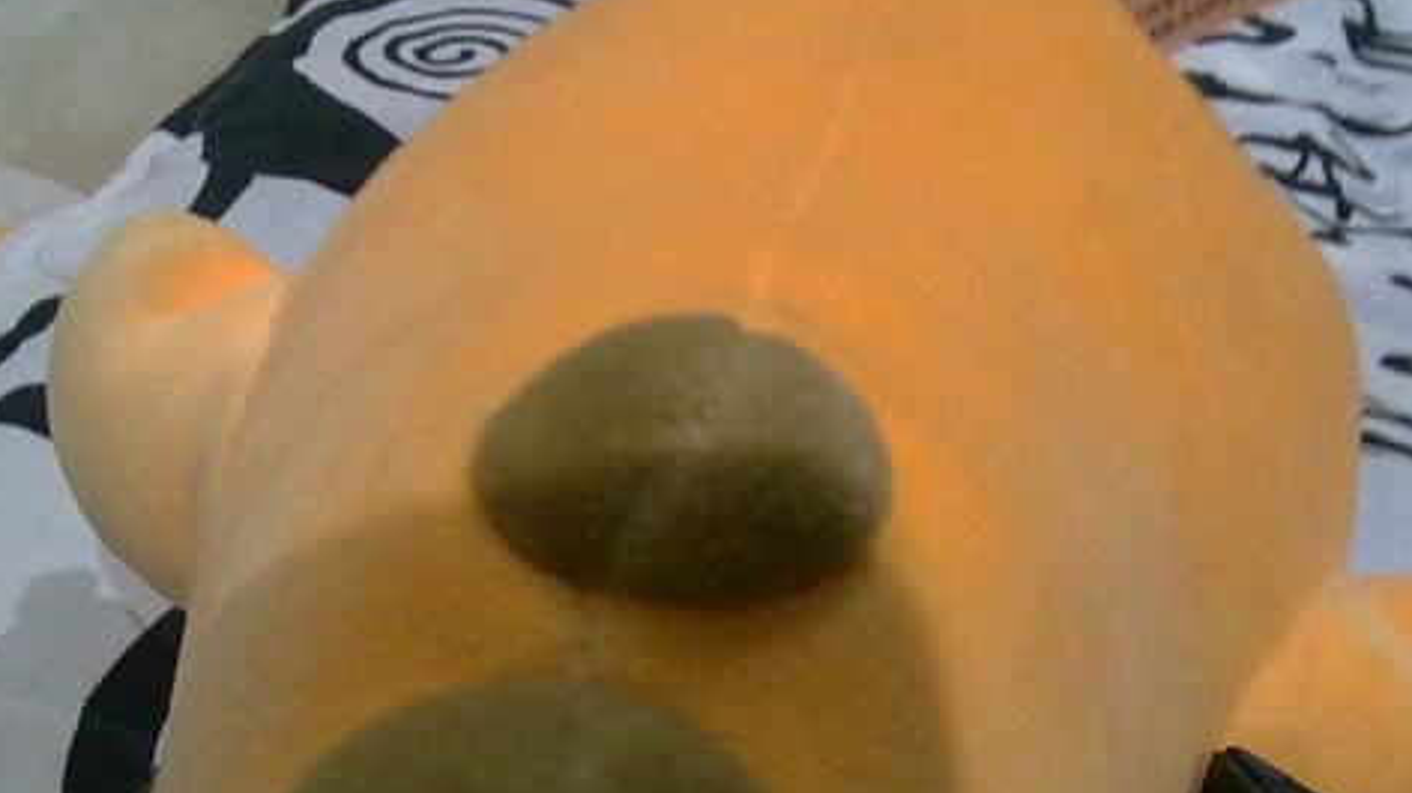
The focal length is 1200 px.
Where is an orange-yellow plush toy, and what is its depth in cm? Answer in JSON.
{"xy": [740, 546], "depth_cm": 6.3}
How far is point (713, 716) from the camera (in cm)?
6.3
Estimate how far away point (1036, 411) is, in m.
0.082
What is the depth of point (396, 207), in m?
0.101
